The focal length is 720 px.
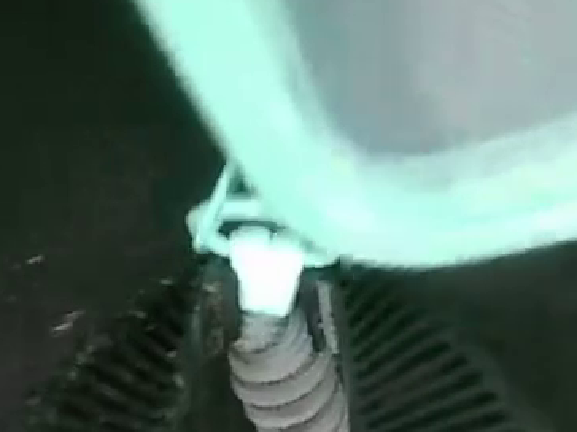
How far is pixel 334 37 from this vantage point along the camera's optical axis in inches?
4.16

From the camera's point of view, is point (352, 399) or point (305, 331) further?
point (305, 331)

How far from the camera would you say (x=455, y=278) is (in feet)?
0.42

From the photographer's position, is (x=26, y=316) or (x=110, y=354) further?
(x=26, y=316)

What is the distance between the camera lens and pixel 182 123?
112 mm

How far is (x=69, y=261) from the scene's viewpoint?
12.6 cm

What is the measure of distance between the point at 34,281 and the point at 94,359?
0.03 m

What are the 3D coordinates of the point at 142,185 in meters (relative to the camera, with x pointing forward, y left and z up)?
(0.118, 0.024, 0.005)

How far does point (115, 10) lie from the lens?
0.338ft

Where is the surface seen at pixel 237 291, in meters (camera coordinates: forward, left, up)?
(0.124, 0.009, -0.013)

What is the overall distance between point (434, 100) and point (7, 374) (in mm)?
93

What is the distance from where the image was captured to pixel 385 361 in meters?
0.10

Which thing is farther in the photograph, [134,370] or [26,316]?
[26,316]

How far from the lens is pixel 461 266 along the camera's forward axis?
0.416ft

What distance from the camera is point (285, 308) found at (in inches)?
4.98

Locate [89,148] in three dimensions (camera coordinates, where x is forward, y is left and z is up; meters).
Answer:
(0.115, 0.031, 0.011)

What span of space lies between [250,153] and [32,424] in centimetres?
4.9

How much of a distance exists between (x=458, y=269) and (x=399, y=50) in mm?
42

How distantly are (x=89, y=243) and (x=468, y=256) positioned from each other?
2.53 inches

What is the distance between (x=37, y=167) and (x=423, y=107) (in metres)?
0.06

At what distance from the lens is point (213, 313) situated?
0.12 metres
